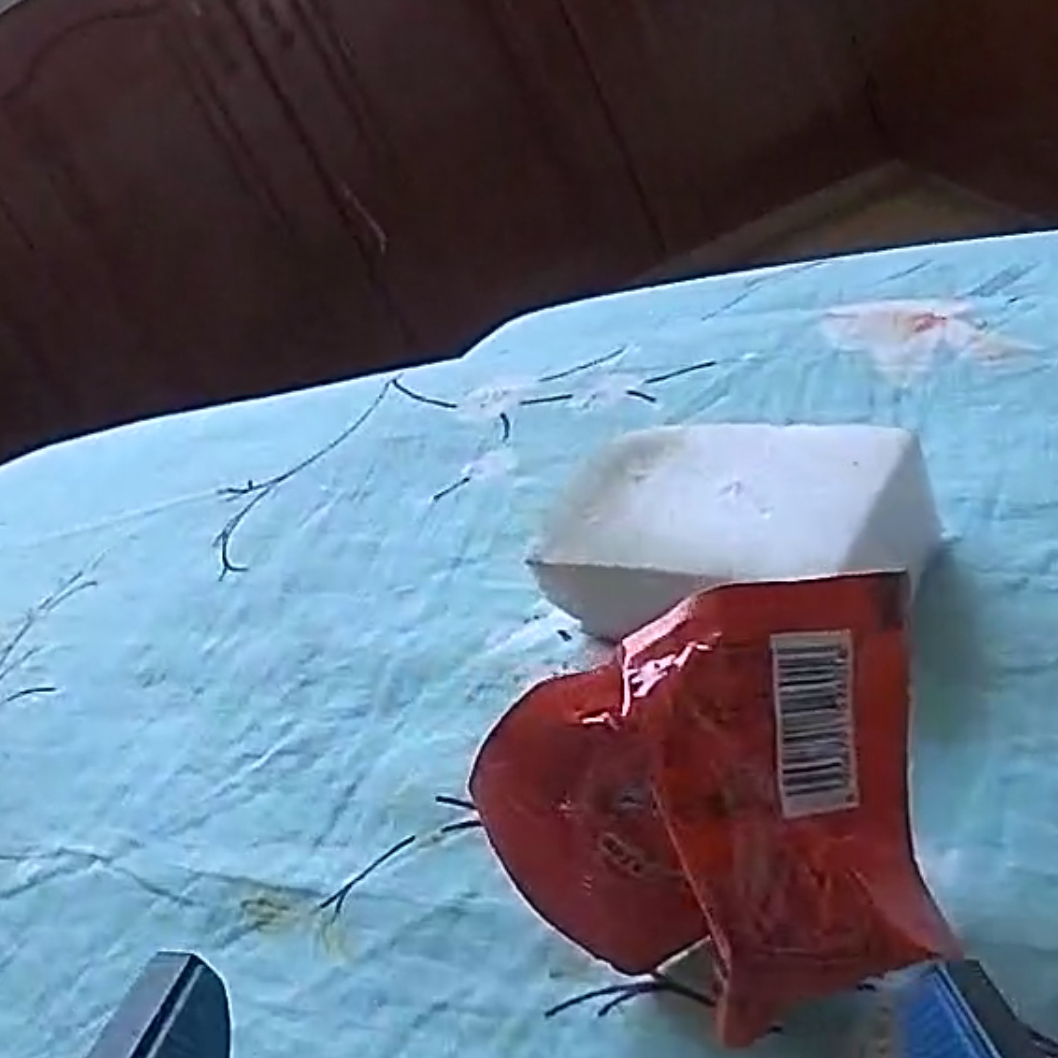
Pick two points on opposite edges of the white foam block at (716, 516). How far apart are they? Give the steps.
Real size ≈ 8.7 cm
Edges: (532, 556), (925, 471)
Size in the image = sqrt((925 - 532)^2 + (556 - 471)^2) = 402 px
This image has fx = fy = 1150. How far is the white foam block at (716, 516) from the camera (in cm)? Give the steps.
Depth = focal length * real size / size in the image = 1150 * 8.7 / 402 = 24.9 cm
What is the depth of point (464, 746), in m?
0.259
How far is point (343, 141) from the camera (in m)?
1.248
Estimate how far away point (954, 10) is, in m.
1.056
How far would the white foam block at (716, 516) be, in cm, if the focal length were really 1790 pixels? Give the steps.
Depth = focal length * real size / size in the image = 1790 * 8.7 / 402 = 38.7 cm
